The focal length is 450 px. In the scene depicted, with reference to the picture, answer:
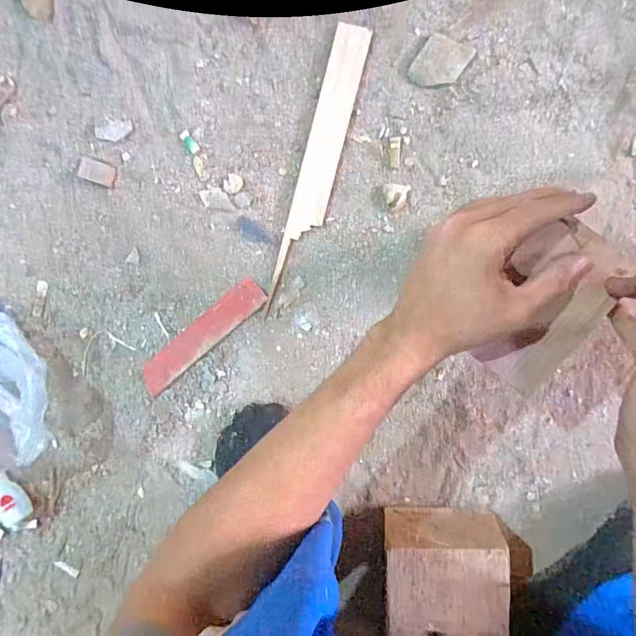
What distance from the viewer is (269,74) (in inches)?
19.33

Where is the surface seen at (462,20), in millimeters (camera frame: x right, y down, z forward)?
(152, -312, 469)

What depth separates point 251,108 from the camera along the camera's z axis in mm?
495

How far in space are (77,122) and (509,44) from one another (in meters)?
0.484

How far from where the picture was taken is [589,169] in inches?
18.12

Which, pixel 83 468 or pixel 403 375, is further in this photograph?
pixel 83 468

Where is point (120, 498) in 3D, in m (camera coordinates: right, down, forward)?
(-0.237, 0.217, 0.537)

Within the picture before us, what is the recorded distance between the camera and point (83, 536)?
545 mm

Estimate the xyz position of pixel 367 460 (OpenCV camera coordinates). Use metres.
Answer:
(0.055, 0.158, 0.495)

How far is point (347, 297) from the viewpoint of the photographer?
492mm

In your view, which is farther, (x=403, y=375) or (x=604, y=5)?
(x=604, y=5)

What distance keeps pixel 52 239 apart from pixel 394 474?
1.575 ft

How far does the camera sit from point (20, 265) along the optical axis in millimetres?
539

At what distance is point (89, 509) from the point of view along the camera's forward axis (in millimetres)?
542

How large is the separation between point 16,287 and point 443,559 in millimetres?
559

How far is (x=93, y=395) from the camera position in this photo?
1.748ft

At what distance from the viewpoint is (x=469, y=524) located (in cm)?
44.1

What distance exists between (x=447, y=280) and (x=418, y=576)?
28.7 centimetres

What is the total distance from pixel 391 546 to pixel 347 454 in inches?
6.65

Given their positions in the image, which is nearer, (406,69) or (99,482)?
(406,69)

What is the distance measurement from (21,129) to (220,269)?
0.961 feet
